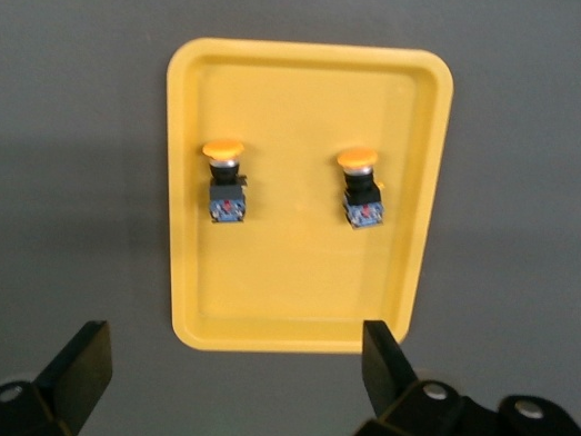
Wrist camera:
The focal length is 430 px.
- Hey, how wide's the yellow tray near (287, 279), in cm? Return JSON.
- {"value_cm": 26.5}
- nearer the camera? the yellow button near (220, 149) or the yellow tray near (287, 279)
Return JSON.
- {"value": "yellow button"}
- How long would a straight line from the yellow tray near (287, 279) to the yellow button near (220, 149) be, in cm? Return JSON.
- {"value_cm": 17.8}
